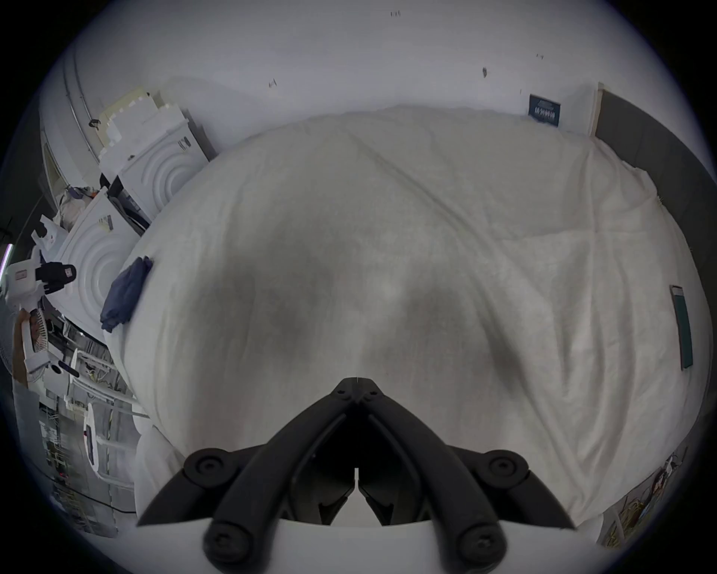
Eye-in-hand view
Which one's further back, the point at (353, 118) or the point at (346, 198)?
the point at (353, 118)
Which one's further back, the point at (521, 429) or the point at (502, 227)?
the point at (502, 227)
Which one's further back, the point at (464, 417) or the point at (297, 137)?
the point at (297, 137)
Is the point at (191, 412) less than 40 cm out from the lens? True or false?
true
